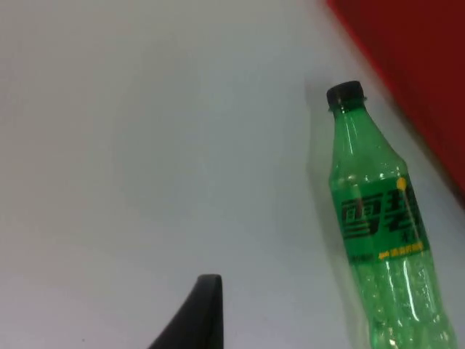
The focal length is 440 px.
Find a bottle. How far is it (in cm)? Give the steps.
Location: (386, 245)
Opposite edges: (342, 232), (419, 210)
Size in pixels = sqrt((419 - 342)^2 + (232 - 210)^2) = 80 px
Real size ≈ 5.9 cm
Distance = focal length * real size / size in pixels = 440 * 5.9 / 80 = 32.5 cm
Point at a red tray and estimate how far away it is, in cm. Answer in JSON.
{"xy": [410, 39], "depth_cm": 42.7}
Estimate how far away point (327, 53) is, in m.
0.409
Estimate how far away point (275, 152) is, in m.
0.384
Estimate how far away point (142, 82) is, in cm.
37.0
